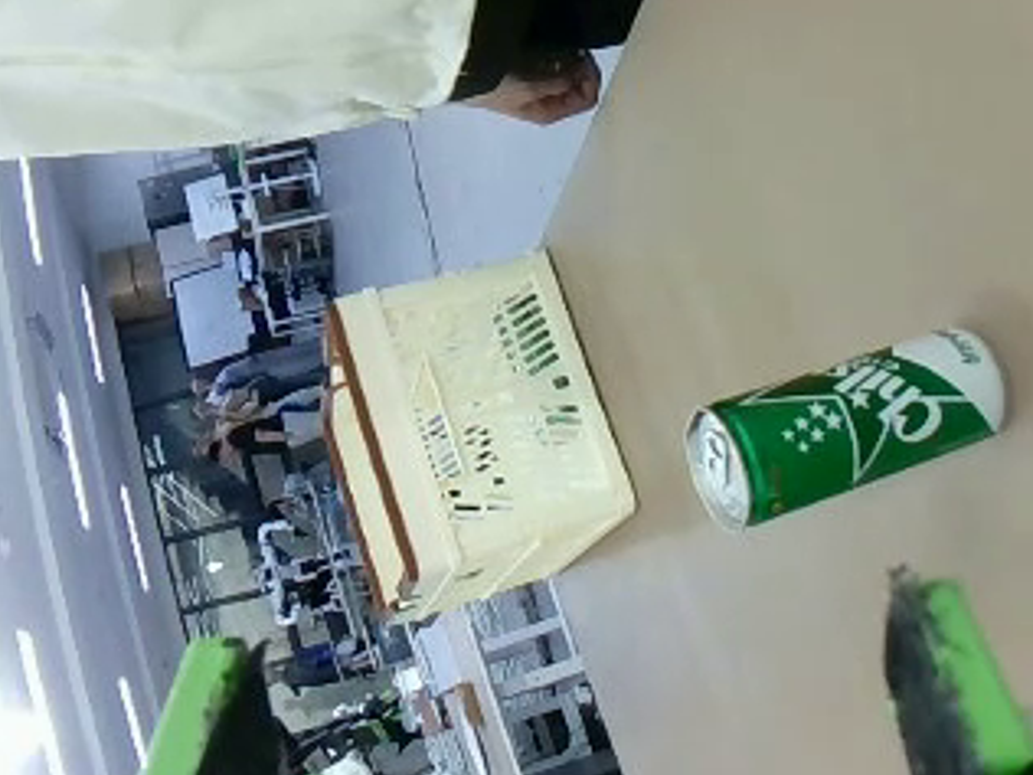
what's the real distance the basket at pixel (469, 426) to the can at pixel (845, 426)
Tell me briefly.
Answer:
Estimated: 22.0 in.
How wide does the can at pixel (845, 426) measure? Tell me briefly.
Answer:
Around 2.0 in across.
Along the viewing direction, how far away is the can at pixel (845, 426)? Tell me briefly.
Answer:
Around 18.2 in.
